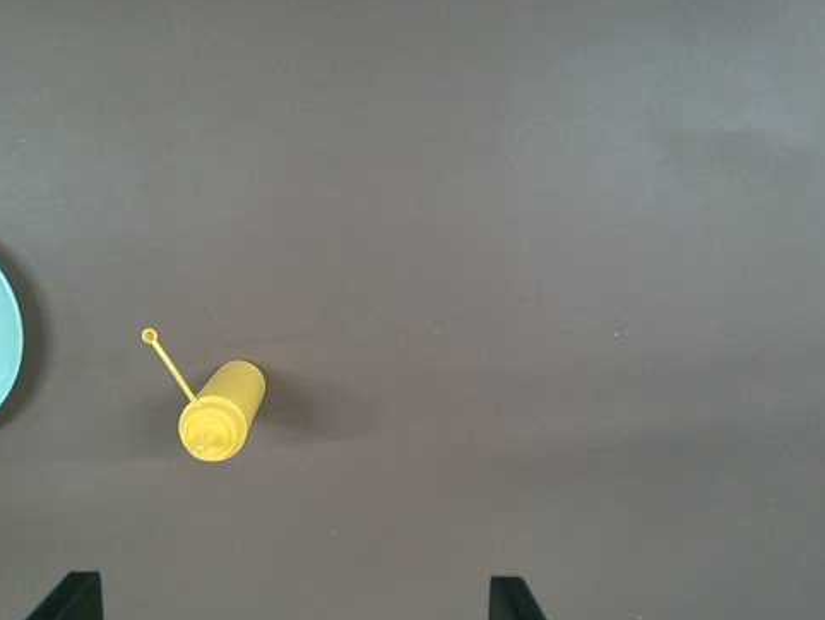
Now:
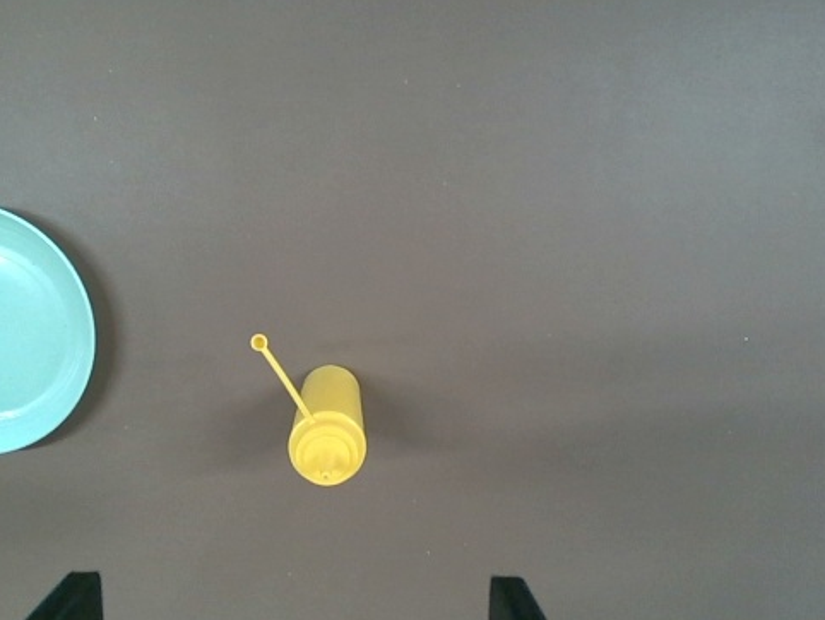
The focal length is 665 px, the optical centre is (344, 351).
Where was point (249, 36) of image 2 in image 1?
[158, 67]
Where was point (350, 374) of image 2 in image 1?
[255, 368]
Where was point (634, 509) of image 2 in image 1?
[520, 491]
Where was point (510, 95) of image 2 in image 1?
[393, 117]
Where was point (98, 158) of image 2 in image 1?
[26, 175]
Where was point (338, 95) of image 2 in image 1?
[238, 118]
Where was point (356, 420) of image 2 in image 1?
[242, 405]
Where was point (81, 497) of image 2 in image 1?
[14, 483]
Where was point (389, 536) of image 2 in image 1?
[296, 518]
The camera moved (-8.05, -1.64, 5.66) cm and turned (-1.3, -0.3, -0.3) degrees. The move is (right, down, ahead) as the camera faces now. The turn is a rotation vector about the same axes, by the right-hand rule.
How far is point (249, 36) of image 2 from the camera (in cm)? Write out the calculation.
Same point in image 1: (158, 67)
Lens distortion: small
Corrected for the turn = (158, 67) rotated by (1.3, 0.3, 0.3) degrees = (161, 48)
Disparity in x = 161 - 249 = -88 px
Pixels from centre = 161 - 344 = -183 px
Depth = (focal length * move right - pixels from centre * move ahead) / disparity = (665 * (-8.05) - (-183) * 5.66) / (-88) = (-5353.25 - (-1035.78)) / (-88) = -4317.47 / (-88) = 49.1 cm
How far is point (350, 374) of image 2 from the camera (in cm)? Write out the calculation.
Same point in image 1: (255, 368)
Lens distortion: small
Corrected for the turn = (255, 368) rotated by (1.3, 0.3, 0.3) degrees = (259, 352)
Disparity in x = 259 - 350 = -91 px
Pixels from centre = 259 - 344 = -85 px
Depth = (focal length * move right - pixels from centre * move ahead) / disparity = (665 * (-8.05) - (-85) * 5.66) / (-91) = (-5353.25 - (-481.1)) / (-91) = -4872.15 / (-91) = 53.5 cm
